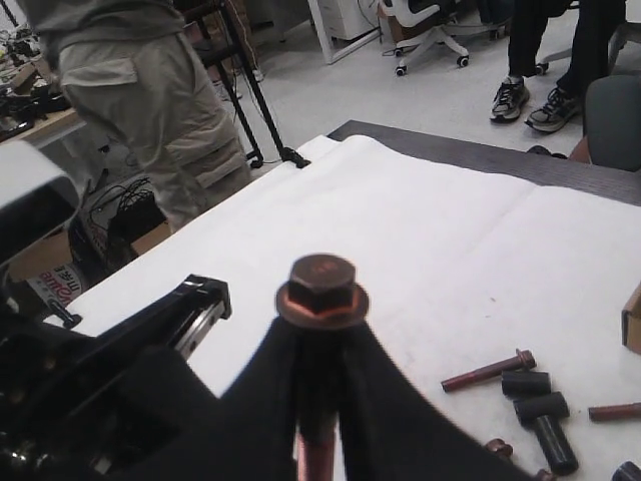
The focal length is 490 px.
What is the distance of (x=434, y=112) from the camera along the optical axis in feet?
7.844

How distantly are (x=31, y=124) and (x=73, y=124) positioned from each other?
0.126 meters

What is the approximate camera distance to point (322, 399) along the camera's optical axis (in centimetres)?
10.7

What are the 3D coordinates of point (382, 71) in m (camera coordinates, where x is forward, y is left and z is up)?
(3.068, -0.389, 0.915)

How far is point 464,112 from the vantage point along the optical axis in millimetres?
2299

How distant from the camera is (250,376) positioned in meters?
0.087

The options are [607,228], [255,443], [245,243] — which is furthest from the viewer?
[245,243]

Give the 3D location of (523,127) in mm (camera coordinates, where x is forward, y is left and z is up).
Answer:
(2034, -839, 373)

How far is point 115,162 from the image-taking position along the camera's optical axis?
10.073ft

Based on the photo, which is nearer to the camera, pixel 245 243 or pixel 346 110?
pixel 245 243

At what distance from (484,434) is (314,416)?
0.306 meters

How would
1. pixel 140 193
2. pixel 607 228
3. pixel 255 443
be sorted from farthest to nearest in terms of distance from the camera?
pixel 140 193, pixel 607 228, pixel 255 443

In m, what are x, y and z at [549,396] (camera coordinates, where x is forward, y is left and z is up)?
(0.355, -0.165, -0.128)

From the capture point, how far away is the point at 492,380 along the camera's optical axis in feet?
1.299

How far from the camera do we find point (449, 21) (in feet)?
9.908

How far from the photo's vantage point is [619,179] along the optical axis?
0.544 m

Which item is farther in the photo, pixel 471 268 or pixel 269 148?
pixel 269 148

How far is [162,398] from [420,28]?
3145 mm

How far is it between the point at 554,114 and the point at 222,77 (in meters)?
1.443

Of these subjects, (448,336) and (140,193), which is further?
(140,193)

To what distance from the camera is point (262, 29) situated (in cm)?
445.2

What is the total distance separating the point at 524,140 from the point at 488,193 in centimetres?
151.8
